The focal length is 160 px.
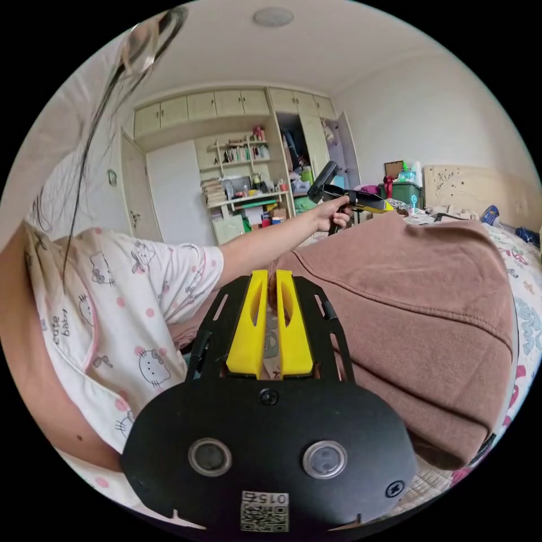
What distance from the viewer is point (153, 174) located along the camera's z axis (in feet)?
7.100

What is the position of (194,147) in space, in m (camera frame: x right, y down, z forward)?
(-1.494, -2.472, 2.292)

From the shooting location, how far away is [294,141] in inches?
97.53

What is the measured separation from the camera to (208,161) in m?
2.473

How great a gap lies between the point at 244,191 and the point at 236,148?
41.57 inches

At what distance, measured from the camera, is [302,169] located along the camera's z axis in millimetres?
2698

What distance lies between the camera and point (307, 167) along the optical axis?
2.631 m

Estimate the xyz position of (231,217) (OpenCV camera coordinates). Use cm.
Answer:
(-65.6, -94.7, 243.1)

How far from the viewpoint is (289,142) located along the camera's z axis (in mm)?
2387

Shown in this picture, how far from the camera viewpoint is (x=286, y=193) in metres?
2.606

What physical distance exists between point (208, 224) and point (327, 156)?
2717mm

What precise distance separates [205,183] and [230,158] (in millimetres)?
868

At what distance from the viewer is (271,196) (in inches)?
106.31

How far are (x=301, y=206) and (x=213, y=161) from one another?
1921mm

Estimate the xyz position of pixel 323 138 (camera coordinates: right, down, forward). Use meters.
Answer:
(1.034, -2.752, 2.402)

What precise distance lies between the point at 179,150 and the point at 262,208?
205.5cm

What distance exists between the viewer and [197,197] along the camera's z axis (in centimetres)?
264.1

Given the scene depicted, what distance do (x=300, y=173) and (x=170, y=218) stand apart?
8.614ft
